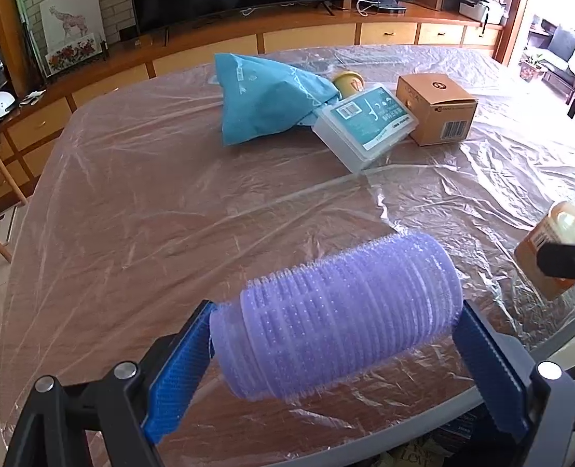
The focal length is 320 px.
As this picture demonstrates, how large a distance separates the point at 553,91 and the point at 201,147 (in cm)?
323.2

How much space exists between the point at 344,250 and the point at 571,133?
1.217ft

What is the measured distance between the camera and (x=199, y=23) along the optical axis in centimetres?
149.9

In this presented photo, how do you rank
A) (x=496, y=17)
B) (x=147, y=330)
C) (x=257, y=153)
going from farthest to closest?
(x=496, y=17) > (x=257, y=153) > (x=147, y=330)

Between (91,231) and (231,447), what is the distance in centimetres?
18.9

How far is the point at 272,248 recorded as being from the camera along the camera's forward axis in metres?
0.203

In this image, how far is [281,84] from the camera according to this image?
0.247 meters

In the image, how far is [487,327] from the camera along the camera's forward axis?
3.16 inches

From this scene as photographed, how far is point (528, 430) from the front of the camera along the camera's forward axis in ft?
0.151

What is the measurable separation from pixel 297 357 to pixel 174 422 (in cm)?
4.1

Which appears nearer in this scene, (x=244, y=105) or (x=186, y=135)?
(x=244, y=105)

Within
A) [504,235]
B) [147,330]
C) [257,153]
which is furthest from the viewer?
[257,153]

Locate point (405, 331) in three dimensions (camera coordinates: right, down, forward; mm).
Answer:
(35, 30, 88)

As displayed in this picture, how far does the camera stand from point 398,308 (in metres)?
0.088

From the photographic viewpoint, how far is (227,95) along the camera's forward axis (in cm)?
24.9

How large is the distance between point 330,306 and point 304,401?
8.6 centimetres

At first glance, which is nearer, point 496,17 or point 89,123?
point 89,123

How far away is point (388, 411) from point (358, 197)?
0.478 feet

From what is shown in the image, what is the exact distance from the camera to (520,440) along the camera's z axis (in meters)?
0.047

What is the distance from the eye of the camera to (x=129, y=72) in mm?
1293

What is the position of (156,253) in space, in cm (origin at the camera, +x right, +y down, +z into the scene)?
(-9.0, 1.4, 20.6)

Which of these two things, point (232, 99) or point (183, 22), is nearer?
point (232, 99)

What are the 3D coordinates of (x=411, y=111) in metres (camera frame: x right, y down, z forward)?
(0.108, -0.109, 0.254)
